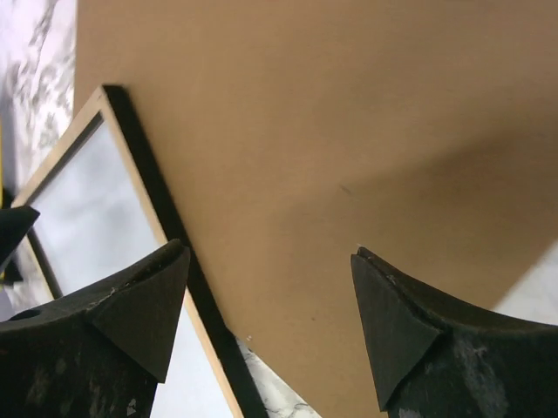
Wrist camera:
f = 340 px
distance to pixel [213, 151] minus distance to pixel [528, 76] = 5 in.
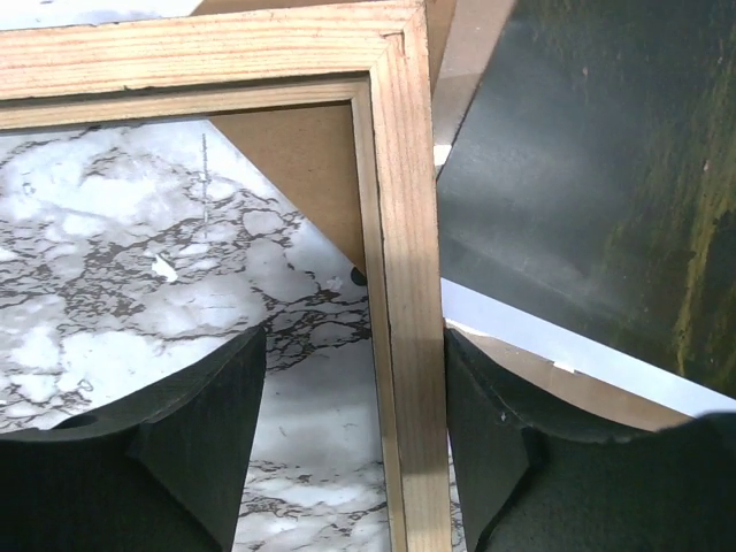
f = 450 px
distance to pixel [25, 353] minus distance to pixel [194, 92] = 1 in.
